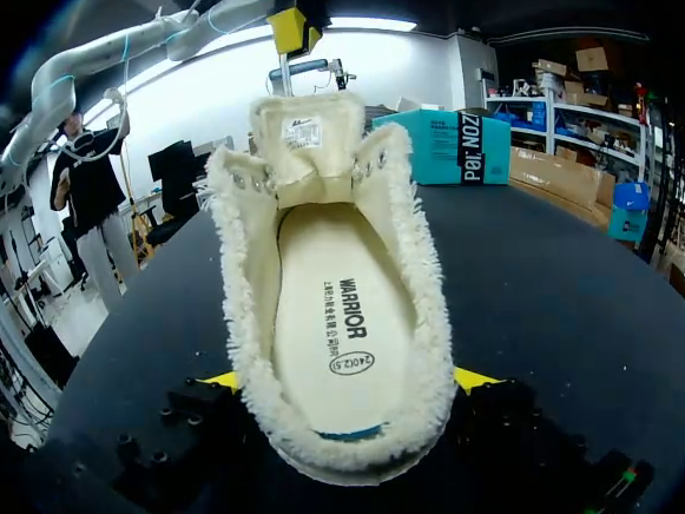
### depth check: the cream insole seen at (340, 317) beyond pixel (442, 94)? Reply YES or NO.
NO

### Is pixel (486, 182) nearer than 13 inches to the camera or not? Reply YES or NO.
NO

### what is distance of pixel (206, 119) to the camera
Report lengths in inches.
Pixel (206, 119) sits 101.1 inches from the camera.

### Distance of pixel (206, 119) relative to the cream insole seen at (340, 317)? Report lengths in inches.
The vector from the cream insole seen at (340, 317) to pixel (206, 119) has a length of 141.1 inches.

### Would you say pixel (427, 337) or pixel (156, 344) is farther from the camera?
Of pixel (427, 337) and pixel (156, 344), the one with the larger depth is pixel (156, 344).

